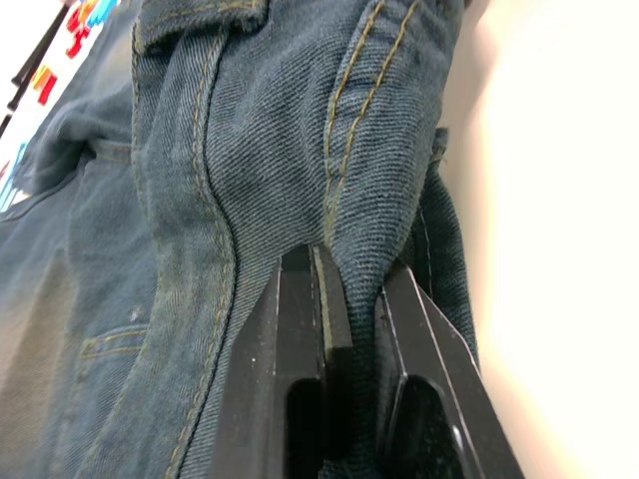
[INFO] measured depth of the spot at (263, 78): 0.108 m.
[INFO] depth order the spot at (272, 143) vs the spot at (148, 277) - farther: The spot at (148, 277).
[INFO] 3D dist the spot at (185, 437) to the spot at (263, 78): 0.096 m.
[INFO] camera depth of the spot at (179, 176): 0.119 m.
